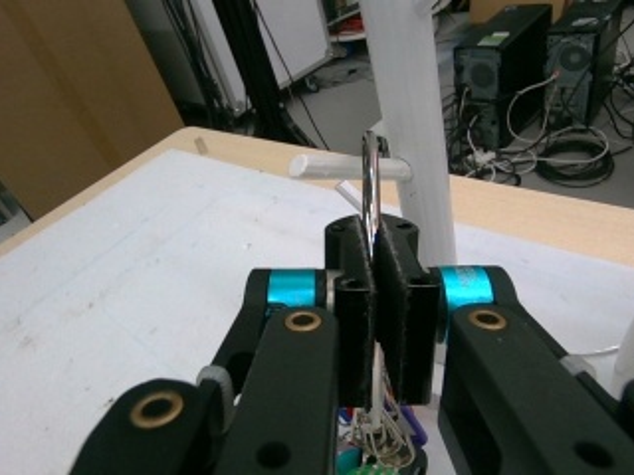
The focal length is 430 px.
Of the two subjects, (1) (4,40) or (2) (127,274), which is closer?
(2) (127,274)

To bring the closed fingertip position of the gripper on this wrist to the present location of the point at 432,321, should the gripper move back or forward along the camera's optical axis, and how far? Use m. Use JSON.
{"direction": "back", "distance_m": 0.031}

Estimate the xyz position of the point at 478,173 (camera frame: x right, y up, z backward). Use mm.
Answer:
(544, 217, -1439)

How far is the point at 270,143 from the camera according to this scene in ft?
1.867

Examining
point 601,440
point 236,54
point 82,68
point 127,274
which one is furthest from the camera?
point 82,68

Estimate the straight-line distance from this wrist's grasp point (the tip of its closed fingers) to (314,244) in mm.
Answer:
242

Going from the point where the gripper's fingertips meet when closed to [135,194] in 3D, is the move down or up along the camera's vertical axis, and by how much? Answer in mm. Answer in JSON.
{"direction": "up", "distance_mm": 57}

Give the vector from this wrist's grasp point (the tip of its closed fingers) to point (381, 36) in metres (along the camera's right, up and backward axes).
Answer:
(0.008, 0.065, -0.013)

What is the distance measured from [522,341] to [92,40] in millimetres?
1975

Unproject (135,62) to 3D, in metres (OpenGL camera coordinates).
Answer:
(-0.747, 0.725, -1.780)

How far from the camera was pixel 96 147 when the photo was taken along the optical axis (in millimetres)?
1772

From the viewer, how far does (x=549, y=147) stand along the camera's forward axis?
4.618 feet

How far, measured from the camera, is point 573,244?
30.1 centimetres

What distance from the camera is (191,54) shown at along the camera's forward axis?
3.986 feet

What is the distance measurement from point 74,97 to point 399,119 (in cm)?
187.3

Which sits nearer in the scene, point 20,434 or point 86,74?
point 20,434

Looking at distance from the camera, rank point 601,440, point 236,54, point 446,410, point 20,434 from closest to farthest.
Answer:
1. point 601,440
2. point 446,410
3. point 20,434
4. point 236,54

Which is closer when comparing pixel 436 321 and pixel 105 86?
pixel 436 321

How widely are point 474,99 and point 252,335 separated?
5.215 ft

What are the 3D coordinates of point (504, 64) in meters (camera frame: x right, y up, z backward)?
(0.594, 0.550, -1.348)

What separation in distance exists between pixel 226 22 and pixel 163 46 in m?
1.074

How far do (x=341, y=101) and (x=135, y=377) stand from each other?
6.795 ft

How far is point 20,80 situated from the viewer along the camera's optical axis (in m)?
1.535

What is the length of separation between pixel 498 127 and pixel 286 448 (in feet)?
5.286

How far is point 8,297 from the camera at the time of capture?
16.45 inches

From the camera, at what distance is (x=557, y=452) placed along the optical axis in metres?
0.045

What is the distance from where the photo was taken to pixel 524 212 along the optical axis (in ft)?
1.115
